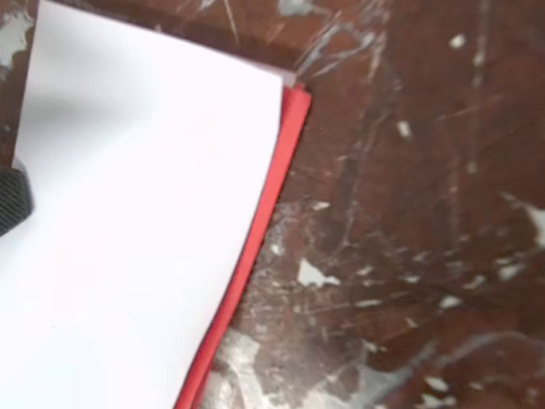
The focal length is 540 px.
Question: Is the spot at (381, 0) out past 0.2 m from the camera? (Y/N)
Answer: N.

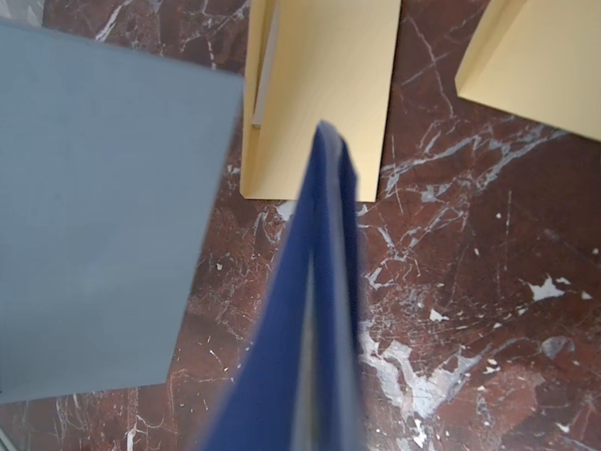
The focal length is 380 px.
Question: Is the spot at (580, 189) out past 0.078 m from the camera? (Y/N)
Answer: Y.

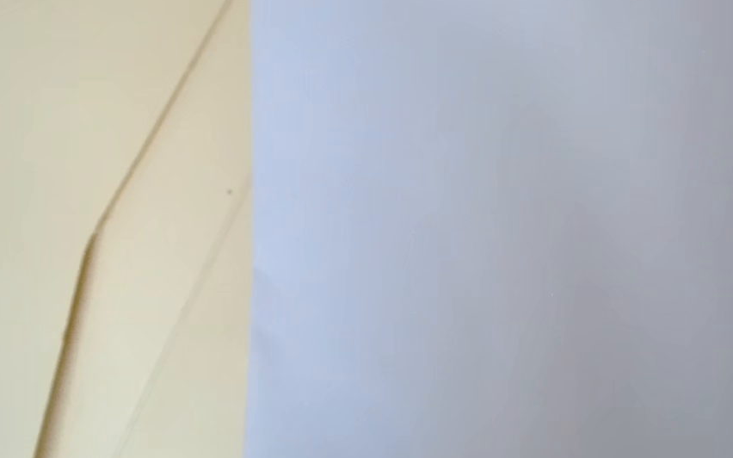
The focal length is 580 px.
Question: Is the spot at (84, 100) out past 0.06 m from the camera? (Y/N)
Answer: Y.

